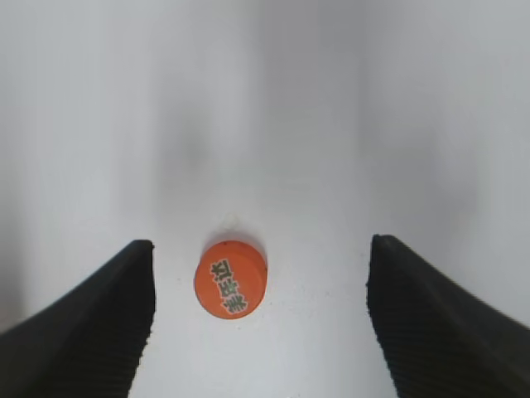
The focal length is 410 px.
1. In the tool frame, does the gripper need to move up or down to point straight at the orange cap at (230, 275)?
down
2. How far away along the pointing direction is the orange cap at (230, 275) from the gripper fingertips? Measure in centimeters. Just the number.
2.5
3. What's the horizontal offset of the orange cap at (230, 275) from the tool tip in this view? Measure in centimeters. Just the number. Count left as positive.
1.2
